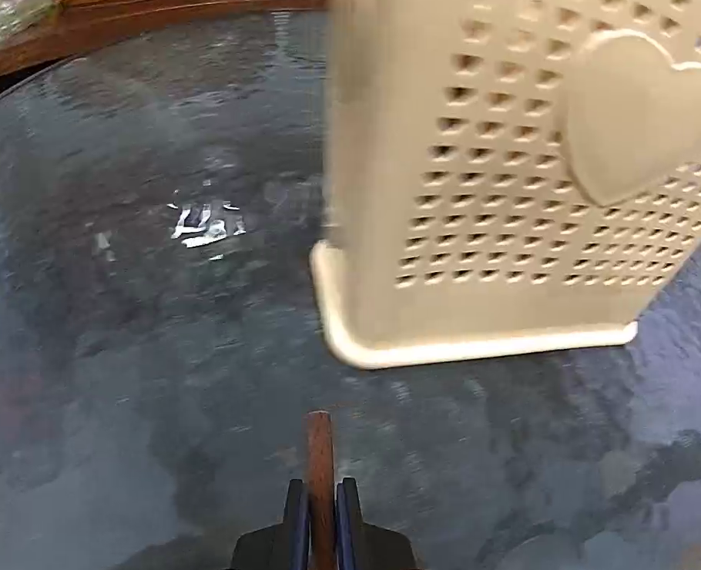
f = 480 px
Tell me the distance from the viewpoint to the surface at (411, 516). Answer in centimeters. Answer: It's 12 cm away.
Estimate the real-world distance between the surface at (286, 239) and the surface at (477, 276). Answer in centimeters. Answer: About 9 cm.
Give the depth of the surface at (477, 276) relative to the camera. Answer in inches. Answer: Roughly 5 in from the viewpoint.
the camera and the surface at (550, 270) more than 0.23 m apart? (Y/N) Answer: N
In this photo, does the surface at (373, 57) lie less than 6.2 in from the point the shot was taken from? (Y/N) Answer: Y
